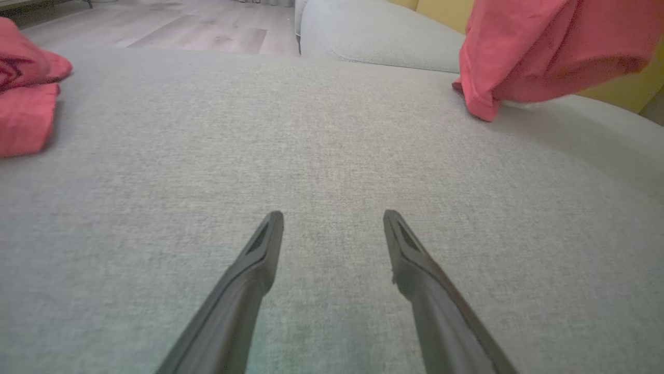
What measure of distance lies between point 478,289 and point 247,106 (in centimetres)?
21.1

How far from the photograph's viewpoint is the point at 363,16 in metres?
0.770

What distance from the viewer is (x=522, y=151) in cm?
21.7

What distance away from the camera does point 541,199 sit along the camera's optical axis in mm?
179

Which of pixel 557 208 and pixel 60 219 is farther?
pixel 557 208

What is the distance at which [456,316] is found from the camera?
63 millimetres

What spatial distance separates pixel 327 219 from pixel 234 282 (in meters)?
0.077

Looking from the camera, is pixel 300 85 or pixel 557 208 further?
pixel 300 85

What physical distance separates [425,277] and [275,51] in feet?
5.983

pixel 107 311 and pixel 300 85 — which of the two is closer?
pixel 107 311

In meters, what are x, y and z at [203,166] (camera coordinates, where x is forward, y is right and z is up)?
(0.158, -0.081, 0.020)

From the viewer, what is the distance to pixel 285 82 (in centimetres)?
25.9

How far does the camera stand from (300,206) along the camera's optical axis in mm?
147

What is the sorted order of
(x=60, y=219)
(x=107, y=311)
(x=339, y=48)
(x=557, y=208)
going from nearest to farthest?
1. (x=107, y=311)
2. (x=60, y=219)
3. (x=557, y=208)
4. (x=339, y=48)

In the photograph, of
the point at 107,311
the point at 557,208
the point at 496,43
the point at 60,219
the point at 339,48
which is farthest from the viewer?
the point at 339,48

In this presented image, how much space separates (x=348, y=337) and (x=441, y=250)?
7.1 cm

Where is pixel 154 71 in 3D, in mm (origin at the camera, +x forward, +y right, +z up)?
(251, -181, 130)

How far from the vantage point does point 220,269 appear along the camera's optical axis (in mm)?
118

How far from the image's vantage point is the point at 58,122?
0.571 ft

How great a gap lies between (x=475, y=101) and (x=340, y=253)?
211 mm

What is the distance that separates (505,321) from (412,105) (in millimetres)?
202

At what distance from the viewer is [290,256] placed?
0.127 metres

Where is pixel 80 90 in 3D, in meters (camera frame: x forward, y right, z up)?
(0.210, -0.221, 0.096)
